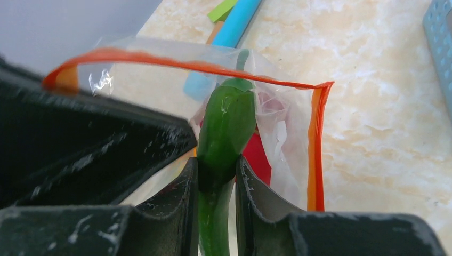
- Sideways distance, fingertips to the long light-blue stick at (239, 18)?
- 2.5 centimetres to the right
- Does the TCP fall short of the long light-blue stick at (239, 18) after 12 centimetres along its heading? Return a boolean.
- true
